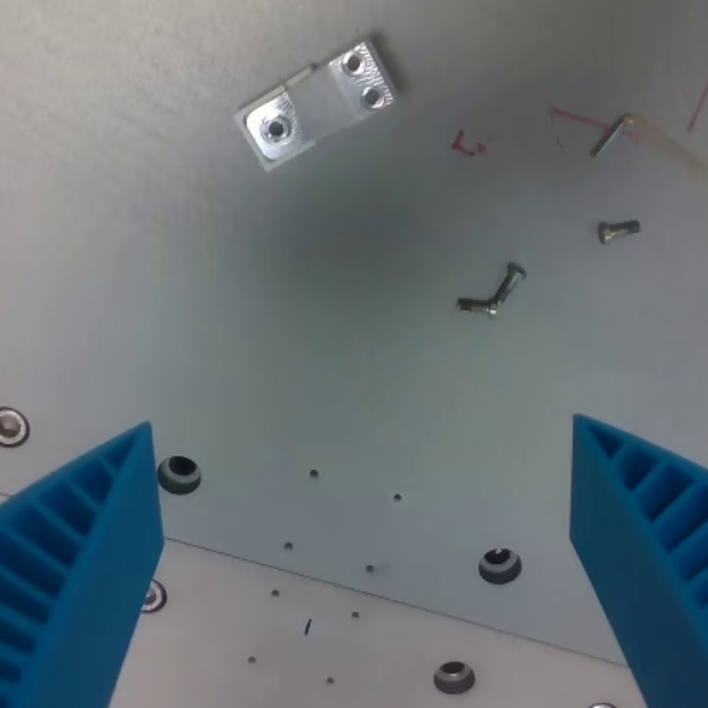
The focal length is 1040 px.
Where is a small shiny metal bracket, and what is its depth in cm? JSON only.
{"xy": [316, 102], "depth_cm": 33.7}
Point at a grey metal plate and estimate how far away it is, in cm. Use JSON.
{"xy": [144, 259], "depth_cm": 38.5}
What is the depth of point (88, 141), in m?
0.368
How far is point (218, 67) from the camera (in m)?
0.358
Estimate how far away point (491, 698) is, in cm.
46.2
